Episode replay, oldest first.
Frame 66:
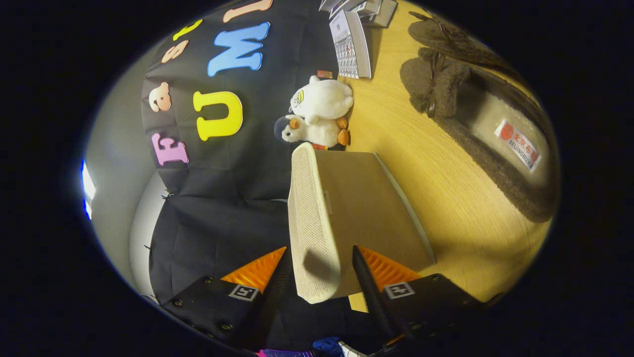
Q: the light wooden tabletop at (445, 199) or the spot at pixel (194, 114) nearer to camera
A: light wooden tabletop at (445, 199)
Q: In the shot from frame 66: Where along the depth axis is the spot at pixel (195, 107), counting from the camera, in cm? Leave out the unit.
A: 56.2
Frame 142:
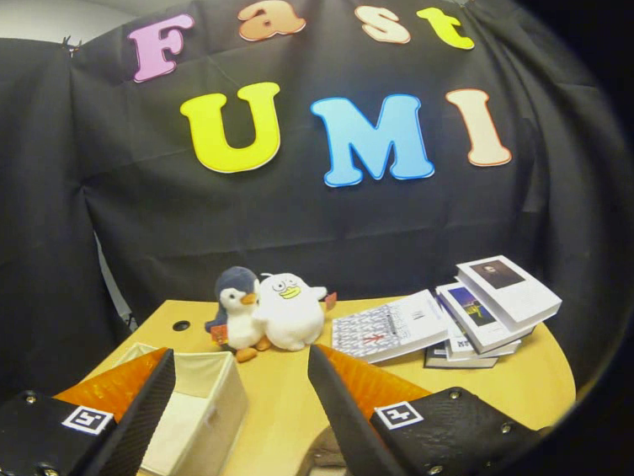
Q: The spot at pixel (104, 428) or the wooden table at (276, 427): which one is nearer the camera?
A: spot at pixel (104, 428)
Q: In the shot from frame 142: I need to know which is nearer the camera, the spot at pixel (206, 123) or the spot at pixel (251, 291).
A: spot at pixel (251, 291)
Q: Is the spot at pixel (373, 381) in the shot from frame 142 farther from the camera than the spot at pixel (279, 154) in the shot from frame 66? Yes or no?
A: no
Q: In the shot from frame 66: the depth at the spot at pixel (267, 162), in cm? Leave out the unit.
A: 87.7
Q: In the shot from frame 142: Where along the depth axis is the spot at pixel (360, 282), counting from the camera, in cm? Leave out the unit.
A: 87.8
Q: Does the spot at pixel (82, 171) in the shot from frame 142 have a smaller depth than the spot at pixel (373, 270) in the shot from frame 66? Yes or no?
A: no
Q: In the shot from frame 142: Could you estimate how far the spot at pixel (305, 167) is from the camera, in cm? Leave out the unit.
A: 79.1
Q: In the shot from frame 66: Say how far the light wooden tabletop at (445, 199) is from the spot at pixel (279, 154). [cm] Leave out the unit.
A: 81.5
